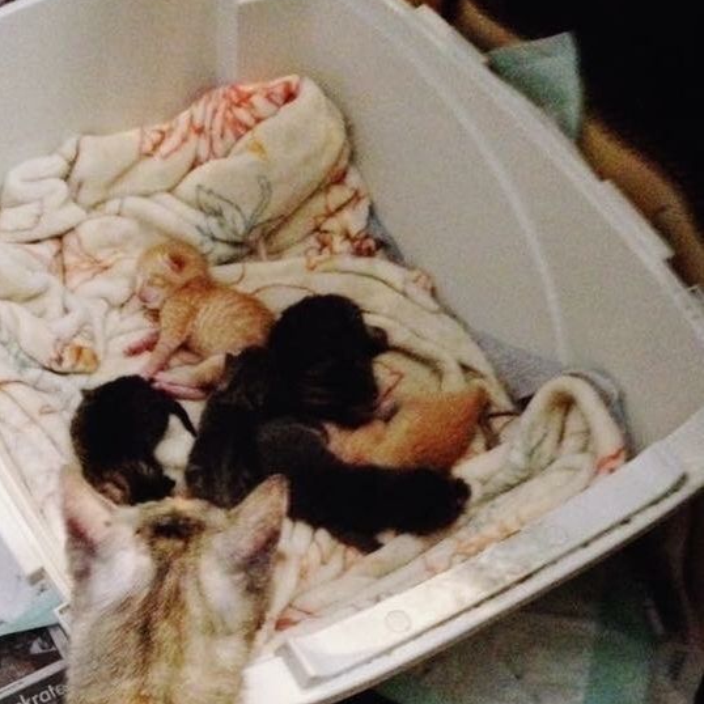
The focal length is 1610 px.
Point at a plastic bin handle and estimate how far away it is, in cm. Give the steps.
Location: (487, 571)
Endpoints: (299, 673), (679, 465)
Size in the image = √((679 - 299)² + (673 - 465)²) = 433 px
True size ≈ 17.3 cm
Depth = focal length · true size / size in the image = 1610 · 17.3 / 433 = 64.3 cm
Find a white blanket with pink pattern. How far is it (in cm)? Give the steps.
Location: (267, 249)
Endpoints: (0, 202), (592, 479)
Size in the image = √((592 - 0)² + (479 - 202)²) = 654 px
True size ≈ 34.5 cm
Depth = focal length · true size / size in the image = 1610 · 34.5 / 654 = 84.9 cm
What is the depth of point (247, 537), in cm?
66.7
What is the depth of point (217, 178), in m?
0.854
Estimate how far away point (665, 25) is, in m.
0.696
